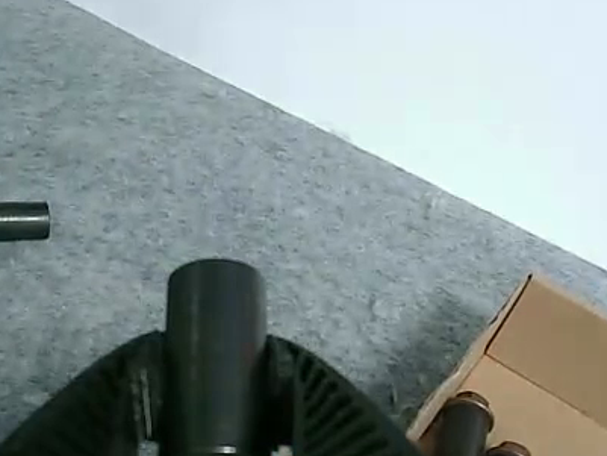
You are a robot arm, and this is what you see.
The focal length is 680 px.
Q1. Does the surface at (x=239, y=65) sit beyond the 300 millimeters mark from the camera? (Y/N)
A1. Y

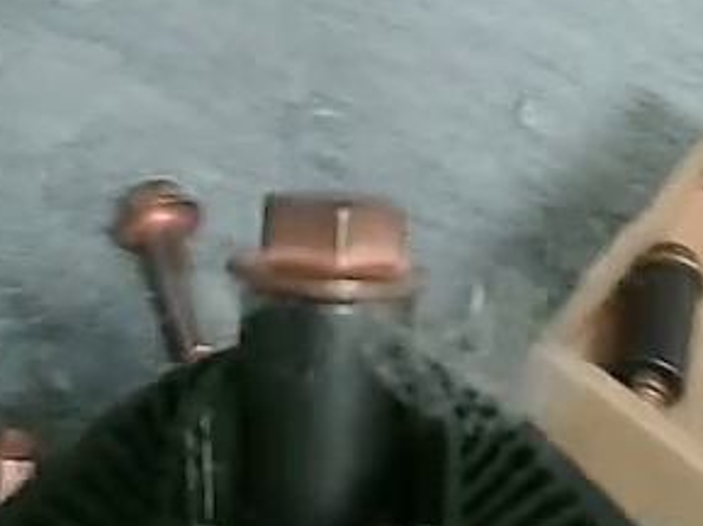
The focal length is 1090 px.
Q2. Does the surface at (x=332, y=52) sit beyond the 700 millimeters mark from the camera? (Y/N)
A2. N

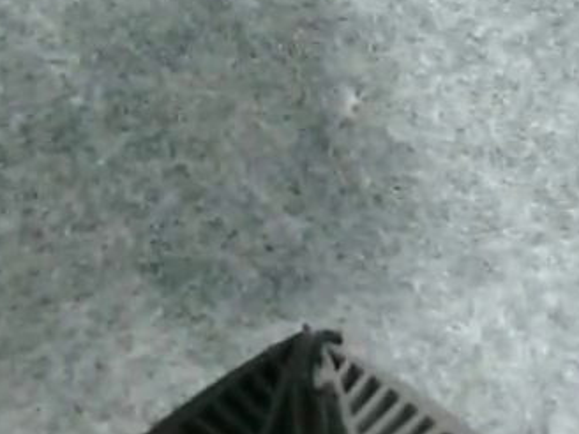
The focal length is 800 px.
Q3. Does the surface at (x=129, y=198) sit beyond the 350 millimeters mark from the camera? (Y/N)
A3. N

